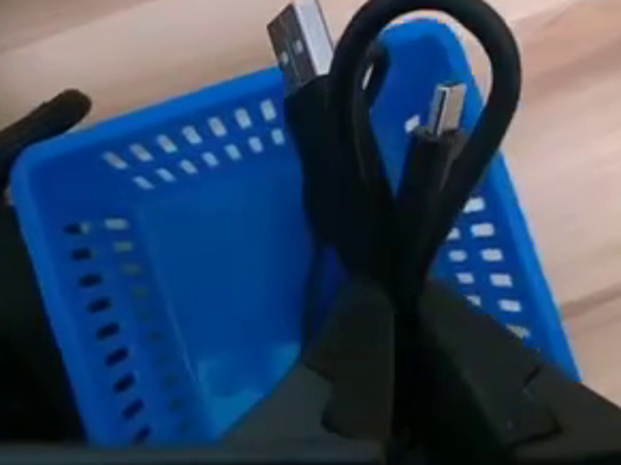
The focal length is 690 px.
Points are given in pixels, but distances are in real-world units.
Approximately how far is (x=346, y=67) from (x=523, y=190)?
139 millimetres

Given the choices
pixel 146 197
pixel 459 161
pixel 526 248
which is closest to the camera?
pixel 459 161

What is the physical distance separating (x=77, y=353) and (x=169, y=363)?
48mm

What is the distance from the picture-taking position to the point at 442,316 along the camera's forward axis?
8.9 cm

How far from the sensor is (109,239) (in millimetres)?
202

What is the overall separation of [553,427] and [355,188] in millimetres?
50

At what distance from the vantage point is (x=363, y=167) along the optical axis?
3.99 inches

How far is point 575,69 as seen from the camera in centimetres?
22.3

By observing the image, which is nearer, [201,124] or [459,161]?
[459,161]

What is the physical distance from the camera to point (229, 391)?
223mm

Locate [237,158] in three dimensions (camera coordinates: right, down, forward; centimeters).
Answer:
(-2.2, -2.3, 21.6)

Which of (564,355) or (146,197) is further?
(146,197)

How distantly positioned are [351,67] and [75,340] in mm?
103

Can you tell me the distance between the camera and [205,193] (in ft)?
0.728

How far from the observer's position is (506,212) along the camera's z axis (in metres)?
0.166

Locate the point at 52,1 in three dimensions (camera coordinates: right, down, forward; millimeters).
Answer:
(-84, -75, 224)

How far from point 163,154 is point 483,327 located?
4.99 inches

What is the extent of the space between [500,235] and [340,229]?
0.248 feet

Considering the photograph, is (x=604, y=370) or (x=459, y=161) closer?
(x=459, y=161)

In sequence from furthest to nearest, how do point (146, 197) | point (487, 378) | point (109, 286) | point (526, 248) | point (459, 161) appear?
point (146, 197), point (109, 286), point (526, 248), point (459, 161), point (487, 378)

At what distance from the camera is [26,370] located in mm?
199

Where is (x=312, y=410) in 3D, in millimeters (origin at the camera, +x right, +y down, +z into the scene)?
(0, 16, 65)

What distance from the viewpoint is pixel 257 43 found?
0.733 ft
